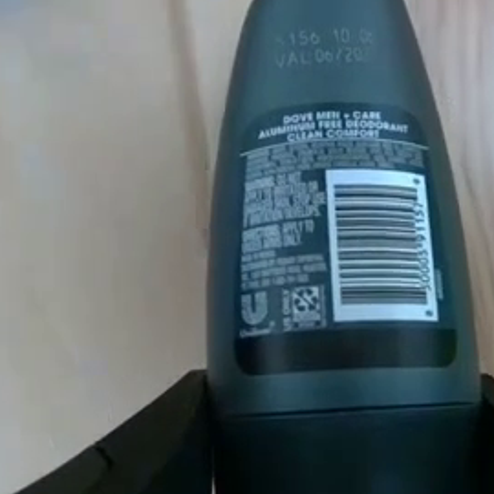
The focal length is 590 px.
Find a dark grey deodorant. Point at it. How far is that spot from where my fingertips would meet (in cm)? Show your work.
Where the fingertips would meet: at (341, 396), depth ≈ 10.9 cm
Dark grey deodorant: at (337, 295), depth ≈ 8.3 cm
Forward = object depth - fingertip depth = 8.3 - 10.9 = -2.6 cm
Right of the fingertips ≈ -0.3 cm
Down from the fingertips ≈ -1.9 cm
Straight-line distance = √(forward² + right² + down²) = √((-2.6)² + (-0.3)² + (-1.9)²) = 3.2 cm
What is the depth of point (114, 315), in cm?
12.9
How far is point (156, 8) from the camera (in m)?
0.117
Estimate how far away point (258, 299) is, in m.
0.086
